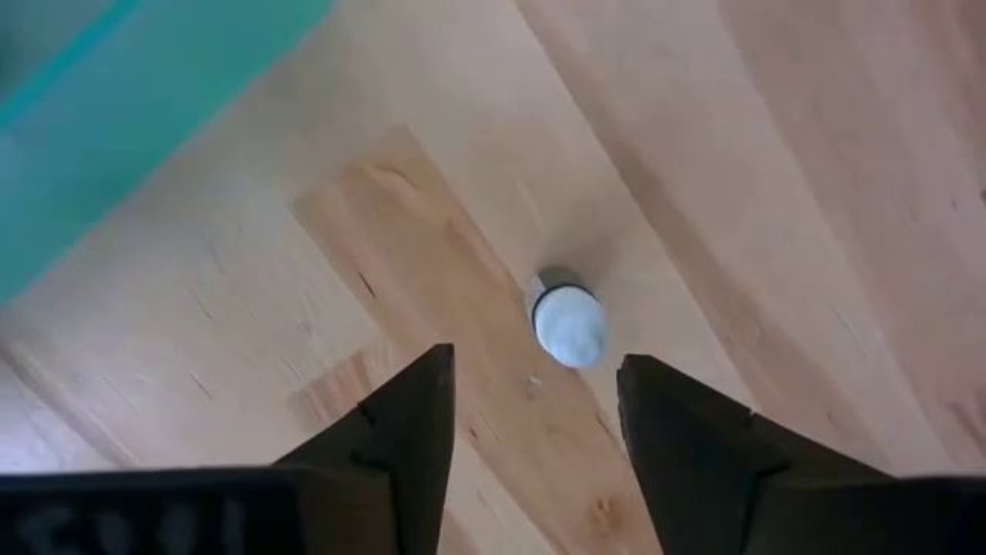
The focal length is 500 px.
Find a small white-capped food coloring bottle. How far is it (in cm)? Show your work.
Pixel: (566, 322)
Opposite edges: (539, 341), (594, 296)
Size in the image = sqrt((594 - 539)**2 + (341 - 296)**2) = 71 px
True size ~ 1.8 cm
Distance = focal length * true size / size in the image = 500 * 1.8 / 71 = 12.7 cm
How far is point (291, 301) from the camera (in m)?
0.154
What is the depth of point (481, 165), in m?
0.147
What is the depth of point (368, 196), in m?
0.148
